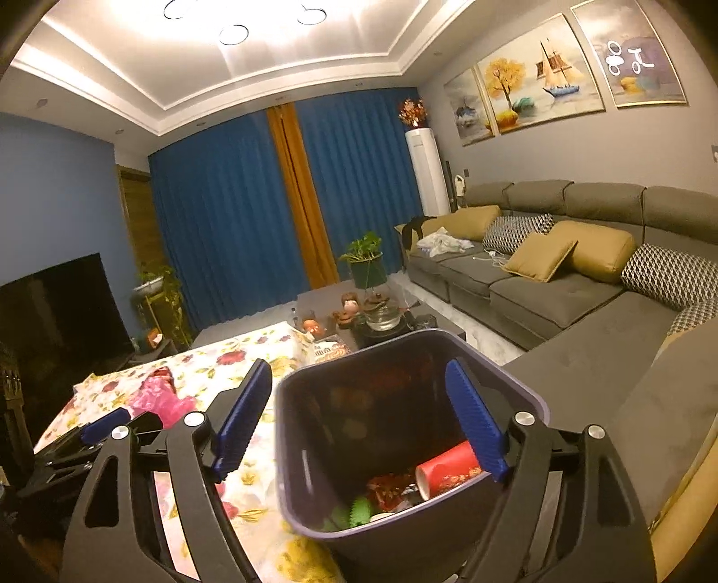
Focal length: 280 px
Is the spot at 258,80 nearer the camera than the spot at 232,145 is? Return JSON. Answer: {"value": true}
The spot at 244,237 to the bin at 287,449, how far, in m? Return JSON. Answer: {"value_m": 3.17}
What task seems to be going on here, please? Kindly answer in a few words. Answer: Handling household trash
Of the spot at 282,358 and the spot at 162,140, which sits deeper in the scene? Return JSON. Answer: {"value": "spot at 162,140"}
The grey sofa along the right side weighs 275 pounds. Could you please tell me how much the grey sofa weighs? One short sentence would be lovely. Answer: The grey sofa weighs 275 pounds.
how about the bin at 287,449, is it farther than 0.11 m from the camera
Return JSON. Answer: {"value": true}
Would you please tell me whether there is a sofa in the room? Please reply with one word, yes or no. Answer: Yes
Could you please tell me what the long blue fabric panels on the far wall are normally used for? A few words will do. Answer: Covering a window
